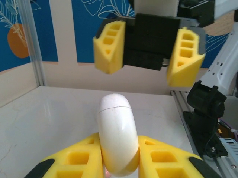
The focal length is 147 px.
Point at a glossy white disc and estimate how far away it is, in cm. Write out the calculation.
Position in the image: (118, 130)
Edges: (99, 137), (136, 132)
Span in pixels = √((136 − 99)² + (137 − 132)²) = 37 px
Actual span ≈ 1.9 cm
Depth = focal length × actual span ÷ span in pixels = 147 × 1.9 ÷ 37 = 7.5 cm
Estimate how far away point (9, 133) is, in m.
0.44
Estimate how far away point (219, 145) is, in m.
0.39
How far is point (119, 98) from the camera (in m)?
0.08
